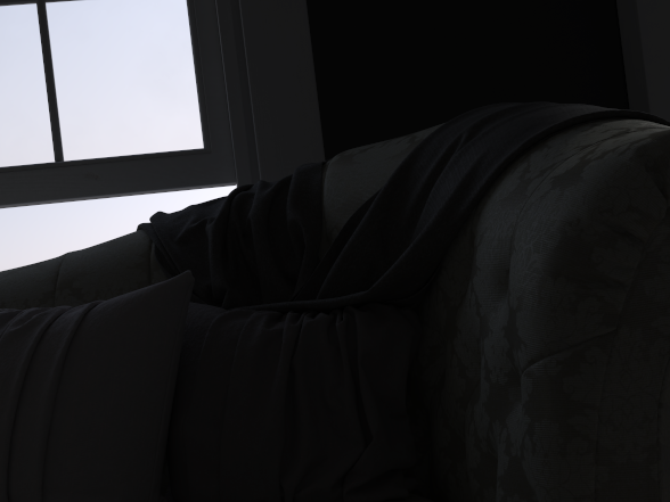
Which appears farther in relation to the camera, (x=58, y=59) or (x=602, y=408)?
(x=58, y=59)

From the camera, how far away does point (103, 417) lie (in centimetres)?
168

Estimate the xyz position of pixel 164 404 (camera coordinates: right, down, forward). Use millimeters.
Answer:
(-297, 268, 1753)

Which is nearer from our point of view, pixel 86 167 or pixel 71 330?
pixel 71 330

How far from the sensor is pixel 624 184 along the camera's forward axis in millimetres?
1222

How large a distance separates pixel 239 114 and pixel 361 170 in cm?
83

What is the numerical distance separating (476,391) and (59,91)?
1684 millimetres

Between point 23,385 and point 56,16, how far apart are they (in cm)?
140

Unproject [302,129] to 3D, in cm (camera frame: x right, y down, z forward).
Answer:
(-9, -33, 275)

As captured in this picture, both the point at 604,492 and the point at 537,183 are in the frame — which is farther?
the point at 537,183

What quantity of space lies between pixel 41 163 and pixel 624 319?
6.38ft

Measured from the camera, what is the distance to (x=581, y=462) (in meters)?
1.19

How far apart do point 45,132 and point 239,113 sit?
0.53 m

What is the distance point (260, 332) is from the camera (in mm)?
1789

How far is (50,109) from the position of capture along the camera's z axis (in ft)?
9.10

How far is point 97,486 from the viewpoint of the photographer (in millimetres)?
1640

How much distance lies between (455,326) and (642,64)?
1.54m

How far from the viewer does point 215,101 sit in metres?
2.81

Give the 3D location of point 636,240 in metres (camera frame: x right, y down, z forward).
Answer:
(0.36, -0.01, 1.22)

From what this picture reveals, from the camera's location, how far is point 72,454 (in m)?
1.65

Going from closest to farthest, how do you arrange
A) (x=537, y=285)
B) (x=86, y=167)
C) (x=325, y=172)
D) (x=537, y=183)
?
1. (x=537, y=285)
2. (x=537, y=183)
3. (x=325, y=172)
4. (x=86, y=167)

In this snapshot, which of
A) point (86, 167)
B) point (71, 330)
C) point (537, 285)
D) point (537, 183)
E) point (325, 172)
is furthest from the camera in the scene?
point (86, 167)

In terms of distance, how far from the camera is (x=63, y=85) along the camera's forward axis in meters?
2.79
